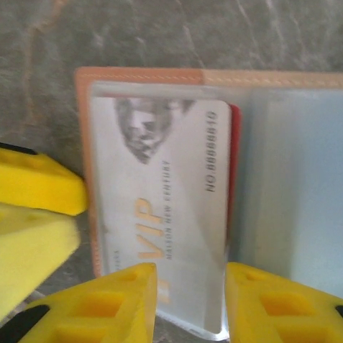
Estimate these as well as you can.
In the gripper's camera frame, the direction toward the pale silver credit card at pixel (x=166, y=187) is up.
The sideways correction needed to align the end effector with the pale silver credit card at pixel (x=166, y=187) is 9 mm left.
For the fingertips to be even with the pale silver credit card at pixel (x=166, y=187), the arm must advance 19 mm.
